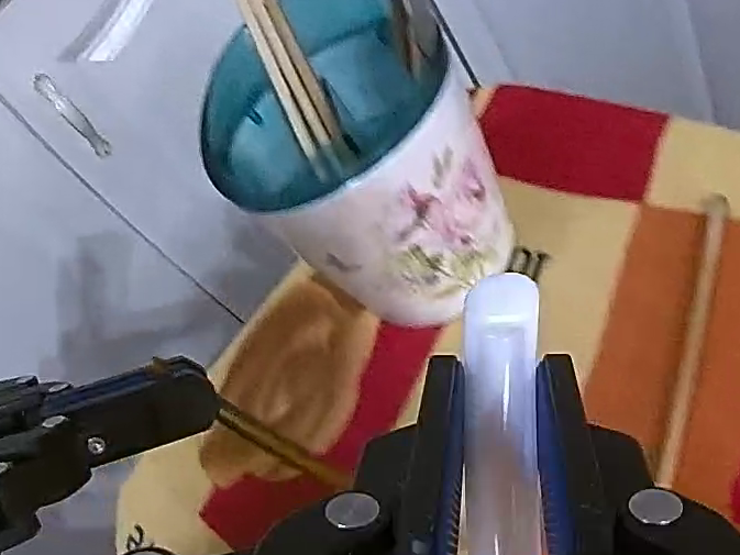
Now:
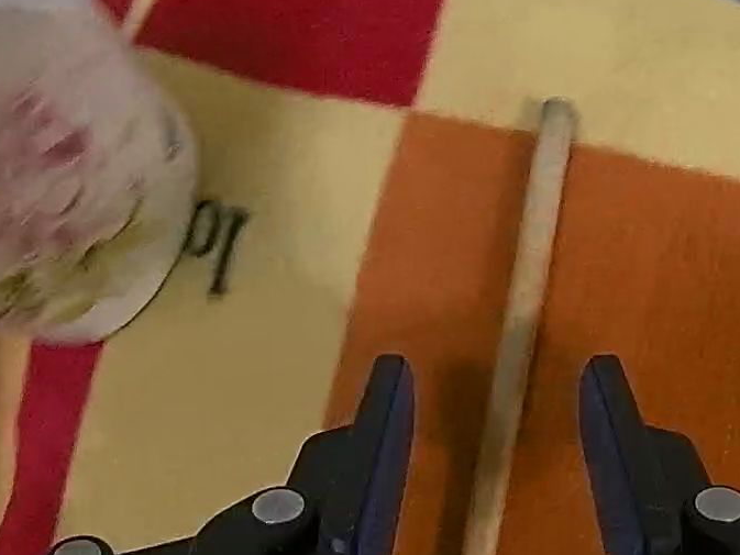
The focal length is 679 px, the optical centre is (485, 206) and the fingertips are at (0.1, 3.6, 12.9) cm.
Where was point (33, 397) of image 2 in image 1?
[377, 363]
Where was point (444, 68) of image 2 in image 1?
[659, 183]
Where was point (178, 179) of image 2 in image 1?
[507, 233]
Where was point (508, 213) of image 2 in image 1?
[693, 255]
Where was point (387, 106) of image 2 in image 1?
[628, 201]
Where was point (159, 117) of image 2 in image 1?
[501, 197]
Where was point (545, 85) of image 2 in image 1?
[712, 189]
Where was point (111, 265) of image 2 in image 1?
[475, 268]
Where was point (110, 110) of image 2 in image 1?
[489, 183]
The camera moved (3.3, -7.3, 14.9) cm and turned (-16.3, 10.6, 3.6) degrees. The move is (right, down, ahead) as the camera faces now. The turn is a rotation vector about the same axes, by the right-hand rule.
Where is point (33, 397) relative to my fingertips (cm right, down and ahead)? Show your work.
Same point in image 1: (377, 363)
Lens distortion: too large to triangulate
Depth by eye ≈ 17.9 cm
Right of the camera ≈ -14.7 cm
Down from the camera ≈ 6.2 cm
Offset = (right, down, depth) − fingertips = (-14.7, 6.2, 17.9) − (0.1, 3.6, 12.9) = (-14.8, 2.6, 5.0) cm
Is that point where the fingertips would close? no
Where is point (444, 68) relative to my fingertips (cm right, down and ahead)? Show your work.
Same point in image 1: (659, 183)
Lens distortion: small
Without the rotation = (659, 183) rotated by (16.3, -10.6, -3.6) degrees = (527, -22)
Disparity in y = -22 − 68 = -90 px
Pixels from centre = -22 − 206 = -228 px
Depth = (focal length × move down − pixels from centre × move ahead) ÷ disparity = (679 × (-7.3) − (-228) × 14.9) ÷ (-90) = (-4956.7 − (-3397.2)) ÷ (-90) = -1559.5 ÷ (-90) = 17.3 cm
Right of the camera = (x − centre x) × depth ÷ focal length = (444 − 485) × 17.3 ÷ 679 = -1.0 cm
Down from the camera = (y − centre y) × depth ÷ focal length = (68 − 206) × 17.3 ÷ 679 = -3.5 cm
Offset = (right, down, depth) − fingertips = (-1.0, -3.5, 17.3) − (0.1, 3.6, 12.9) = (-1.1, -7.1, 4.4) cm
Is that point where the fingertips would close? no
